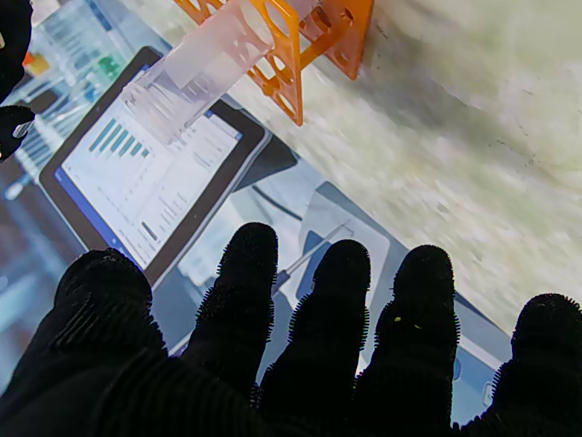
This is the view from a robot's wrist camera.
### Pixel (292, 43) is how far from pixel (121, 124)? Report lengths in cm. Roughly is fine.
75

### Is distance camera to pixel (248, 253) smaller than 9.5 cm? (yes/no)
no

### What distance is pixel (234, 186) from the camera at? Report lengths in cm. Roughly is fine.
72

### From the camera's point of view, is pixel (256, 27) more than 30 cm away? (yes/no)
no

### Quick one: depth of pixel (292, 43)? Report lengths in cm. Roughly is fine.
18

